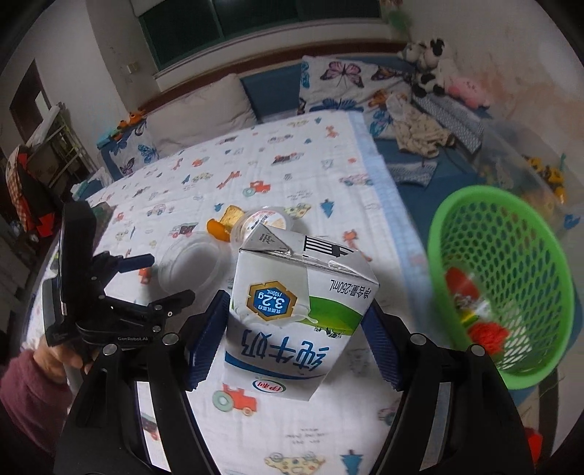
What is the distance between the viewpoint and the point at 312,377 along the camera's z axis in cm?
11.0

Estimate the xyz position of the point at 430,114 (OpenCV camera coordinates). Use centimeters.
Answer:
(67.4, -60.0, 84.4)

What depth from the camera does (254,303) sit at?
0.319ft

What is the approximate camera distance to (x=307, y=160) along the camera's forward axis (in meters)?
0.365

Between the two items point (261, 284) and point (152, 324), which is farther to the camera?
point (152, 324)

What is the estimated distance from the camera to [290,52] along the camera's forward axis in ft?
3.546

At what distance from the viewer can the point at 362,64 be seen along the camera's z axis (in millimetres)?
858

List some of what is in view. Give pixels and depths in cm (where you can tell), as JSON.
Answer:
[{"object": "green mesh basket", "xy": [485, 208]}, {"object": "dark red sleeve", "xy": [25, 398]}, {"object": "bed sheet", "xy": [292, 164], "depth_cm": 36.8}]

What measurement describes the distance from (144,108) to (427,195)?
1.850m

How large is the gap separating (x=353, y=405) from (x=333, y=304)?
0.124 metres

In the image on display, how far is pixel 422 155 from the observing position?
2.505 feet

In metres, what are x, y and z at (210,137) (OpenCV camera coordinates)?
(-0.431, -0.504, 1.026)

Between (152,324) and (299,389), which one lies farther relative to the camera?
(152,324)

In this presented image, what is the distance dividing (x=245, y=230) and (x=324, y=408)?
20.1 cm

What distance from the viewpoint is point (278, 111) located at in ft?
3.603

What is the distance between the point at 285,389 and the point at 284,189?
0.884 ft

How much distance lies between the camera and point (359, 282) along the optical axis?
3.74 inches

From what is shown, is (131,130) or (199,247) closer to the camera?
(199,247)
